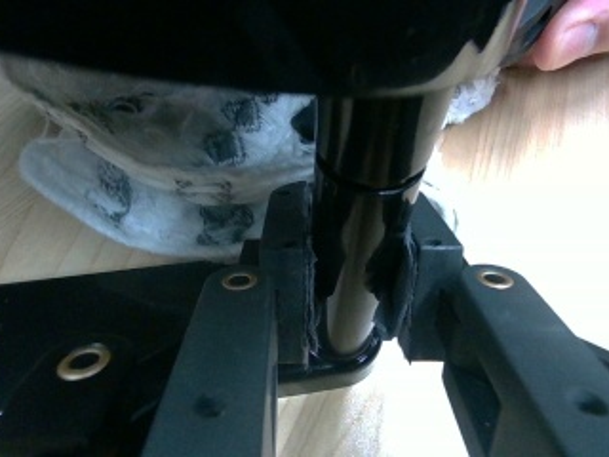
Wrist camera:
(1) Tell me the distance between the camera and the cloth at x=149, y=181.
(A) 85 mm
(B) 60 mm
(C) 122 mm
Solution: C
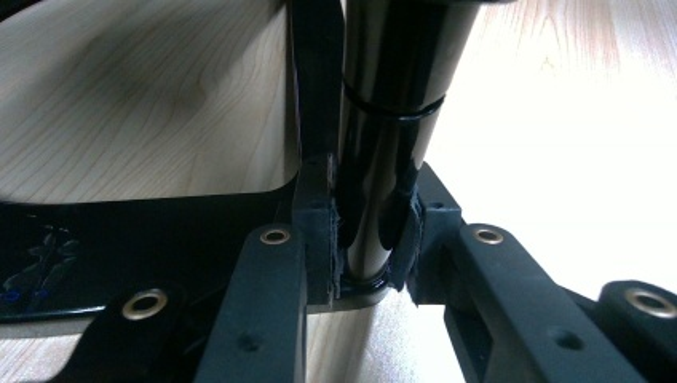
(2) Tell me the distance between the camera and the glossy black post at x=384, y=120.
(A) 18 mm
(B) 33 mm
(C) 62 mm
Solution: C
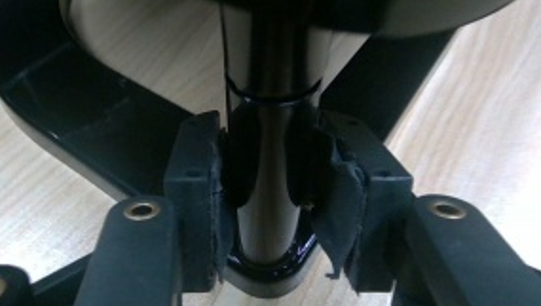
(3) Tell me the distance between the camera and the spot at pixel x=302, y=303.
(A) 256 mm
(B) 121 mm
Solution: B
